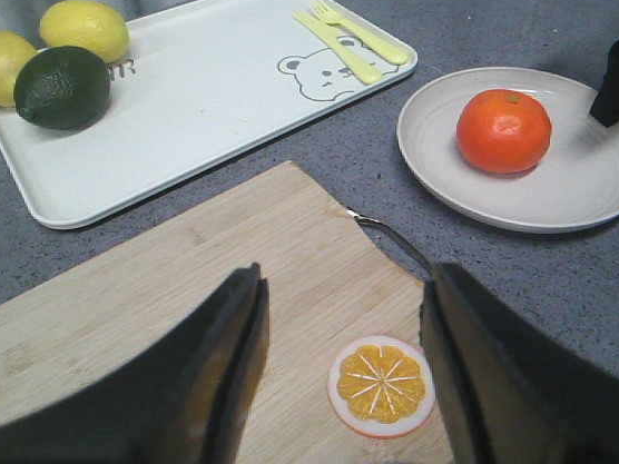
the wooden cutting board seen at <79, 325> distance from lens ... 33.3 cm
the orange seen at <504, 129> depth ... 41.0 cm
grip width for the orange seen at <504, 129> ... 7.1 cm
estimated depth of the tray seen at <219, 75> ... 55.2 cm
